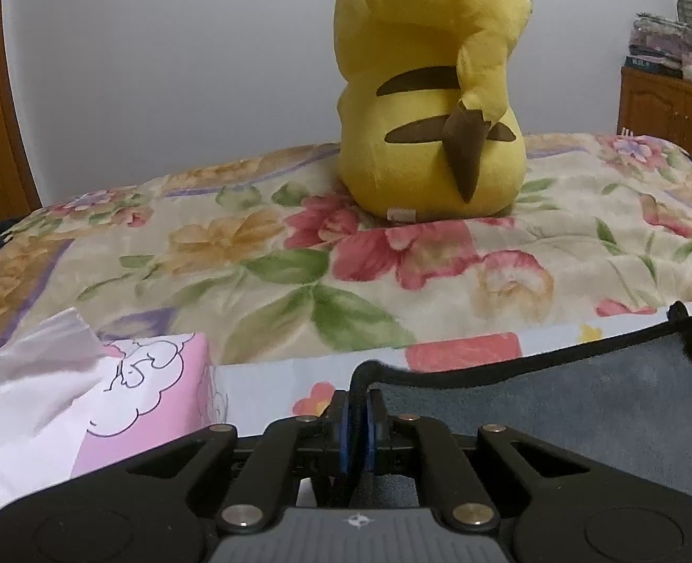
the spot at pixel (134, 238) depth (cm):
46
camera range to the spot at pixel (516, 107) (cm):
137
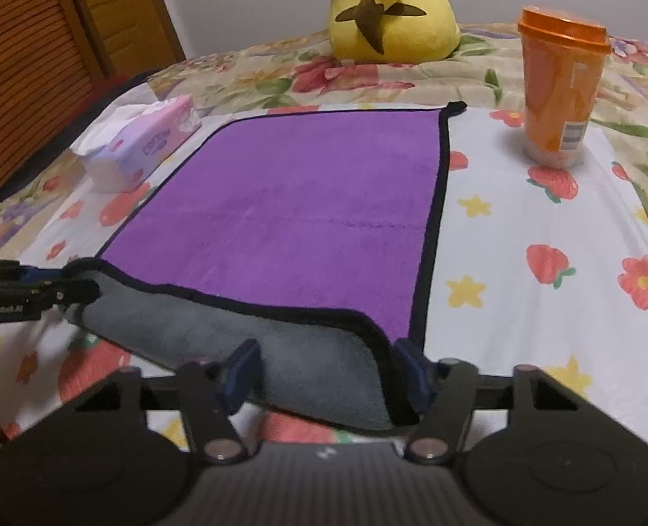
the spot at pixel (205, 177) depth (cm):
34
camera range to the spot at pixel (214, 5) (cm):
139
